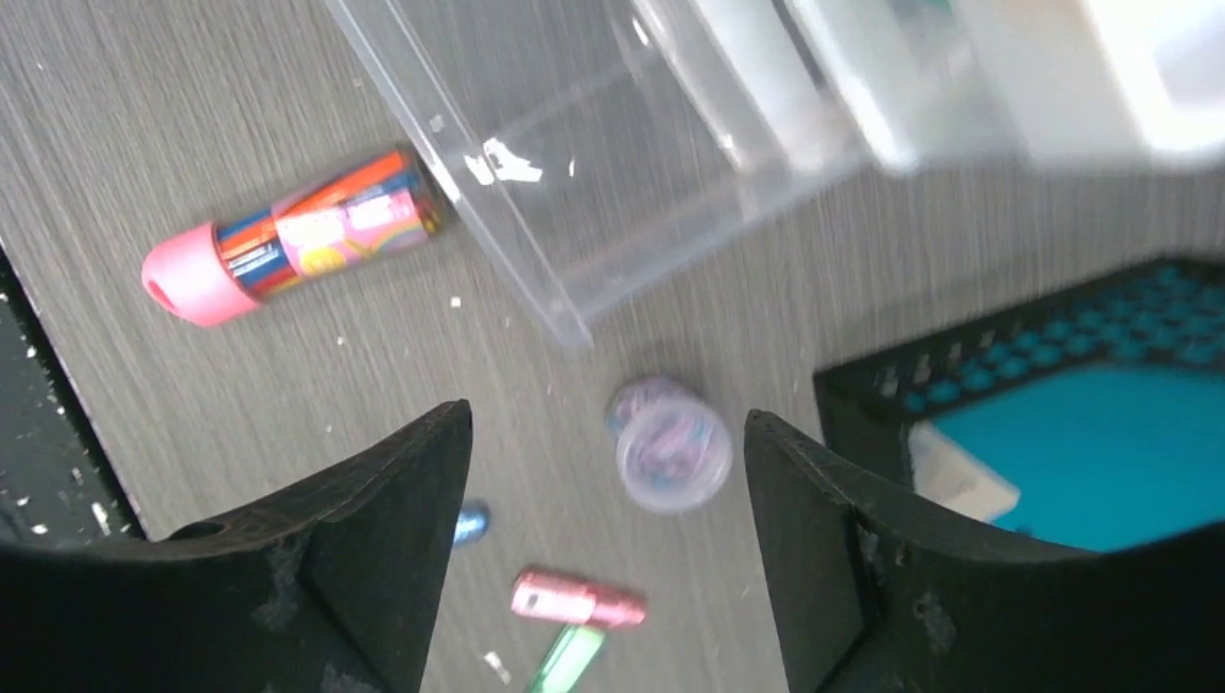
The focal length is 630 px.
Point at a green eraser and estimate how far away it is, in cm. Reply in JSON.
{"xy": [579, 641], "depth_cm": 38.6}
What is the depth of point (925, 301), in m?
0.382
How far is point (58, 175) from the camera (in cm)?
28.2
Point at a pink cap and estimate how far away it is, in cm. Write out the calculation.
Position in the image: (189, 282)
Endpoints: (169, 240), (217, 322)
Size in pixels = √((217 - 169)² + (322 - 240)²) = 95 px
Actual size ≈ 3.9 cm
Depth = focal length × actual size / size in pixels = 630 × 3.9 / 95 = 25.9 cm
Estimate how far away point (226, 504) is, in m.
0.335
